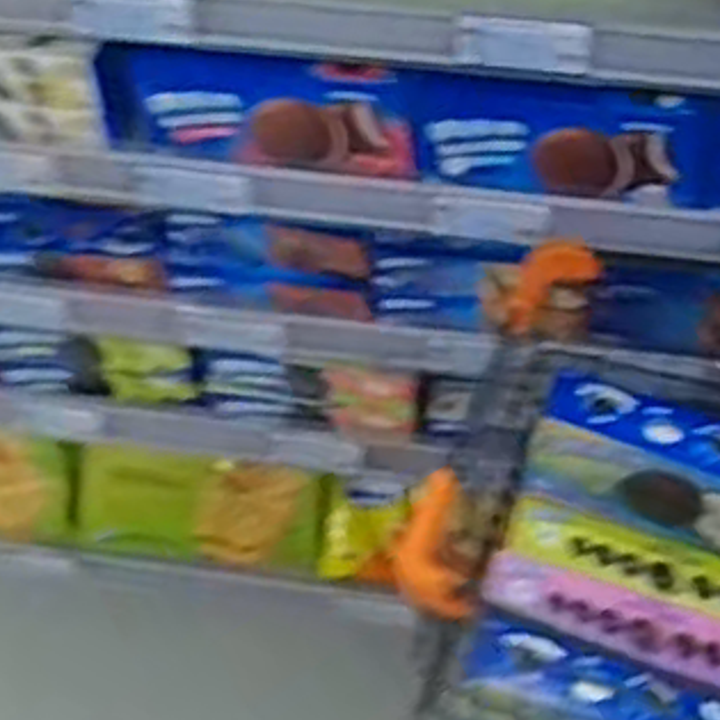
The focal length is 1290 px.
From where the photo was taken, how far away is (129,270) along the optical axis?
122.6 cm

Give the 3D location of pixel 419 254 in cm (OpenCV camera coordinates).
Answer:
(5.0, -9.0, 109.4)

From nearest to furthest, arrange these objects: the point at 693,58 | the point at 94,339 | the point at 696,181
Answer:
1. the point at 693,58
2. the point at 696,181
3. the point at 94,339

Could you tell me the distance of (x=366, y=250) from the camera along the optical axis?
1.113m

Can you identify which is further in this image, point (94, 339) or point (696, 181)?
point (94, 339)

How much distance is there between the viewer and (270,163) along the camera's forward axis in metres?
1.061

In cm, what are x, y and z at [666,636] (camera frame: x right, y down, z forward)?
(22.9, 20.4, 98.3)

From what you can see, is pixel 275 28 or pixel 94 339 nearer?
pixel 275 28

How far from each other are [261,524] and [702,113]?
754 millimetres

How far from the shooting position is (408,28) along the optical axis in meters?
0.904

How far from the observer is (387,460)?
132.9 centimetres

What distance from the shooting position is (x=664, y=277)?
106.5cm

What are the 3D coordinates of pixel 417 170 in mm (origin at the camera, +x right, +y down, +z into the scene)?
(45, -152, 1021)

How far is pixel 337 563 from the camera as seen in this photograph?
1.477 m

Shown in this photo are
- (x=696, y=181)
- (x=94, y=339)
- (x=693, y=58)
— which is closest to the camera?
(x=693, y=58)

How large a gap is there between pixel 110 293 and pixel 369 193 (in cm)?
31.8

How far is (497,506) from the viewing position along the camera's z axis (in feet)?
3.505

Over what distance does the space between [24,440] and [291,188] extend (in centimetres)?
53.7

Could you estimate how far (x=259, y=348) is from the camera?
49.66 inches

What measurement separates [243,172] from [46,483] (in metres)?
0.563

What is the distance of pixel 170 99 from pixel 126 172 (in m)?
0.102

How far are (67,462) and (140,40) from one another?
62.9 cm
